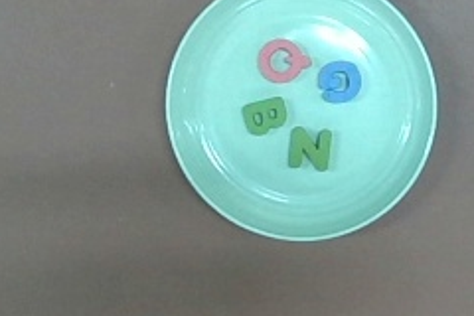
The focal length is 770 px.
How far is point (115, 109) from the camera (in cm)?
58.6
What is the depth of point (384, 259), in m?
0.595
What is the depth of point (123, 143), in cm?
58.9
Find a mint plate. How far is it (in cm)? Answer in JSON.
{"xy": [208, 184], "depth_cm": 57.1}
